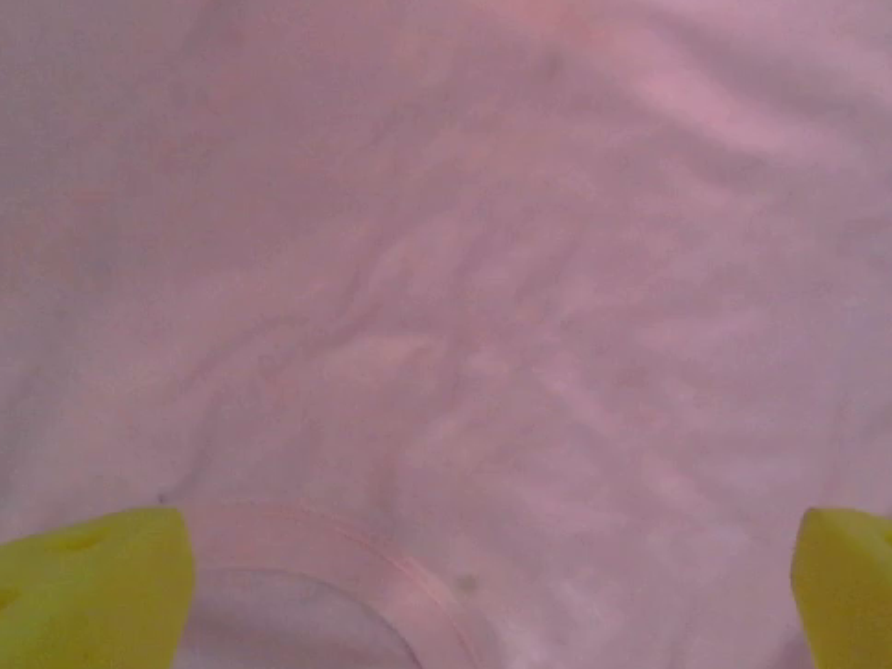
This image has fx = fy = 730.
From the wrist camera, does the collar located at [352, 592] show up left or right of the gripper? Tell me briefly.
Going by the photo, left.
Does the TCP fall short of the collar located at [352, 592] after 5 in along its heading? Return a boolean.
False
To aim at the collar located at [352, 592], must I shift up or down in what my camera sees? Answer in a sentence.
The answer is down.
